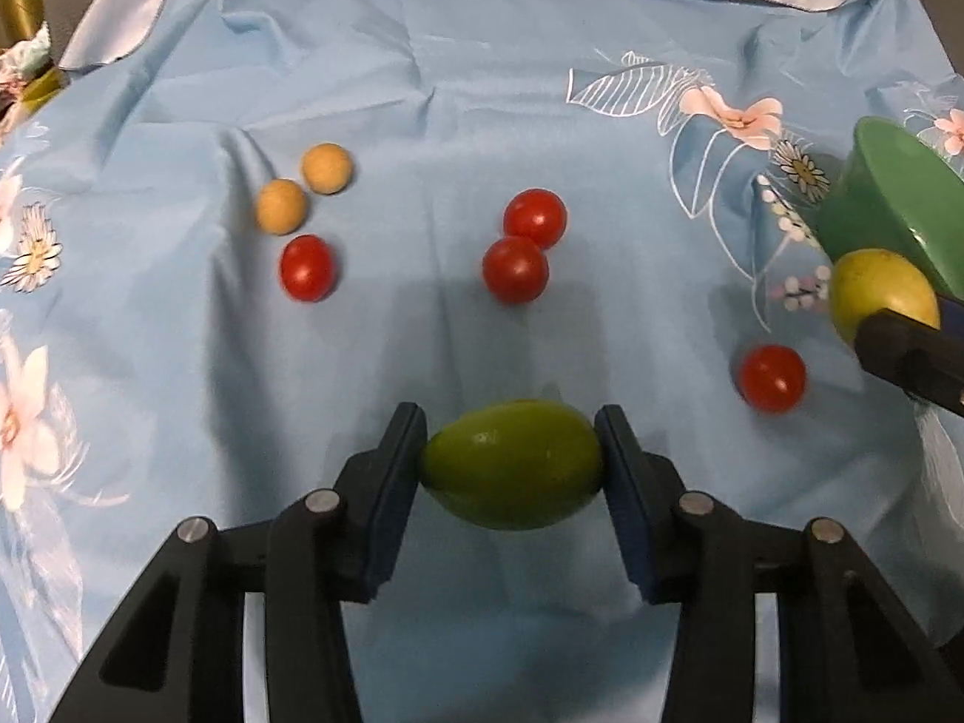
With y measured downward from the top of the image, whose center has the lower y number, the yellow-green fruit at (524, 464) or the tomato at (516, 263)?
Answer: the tomato
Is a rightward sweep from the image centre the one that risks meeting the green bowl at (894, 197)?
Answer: yes
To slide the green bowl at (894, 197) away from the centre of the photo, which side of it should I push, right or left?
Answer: left
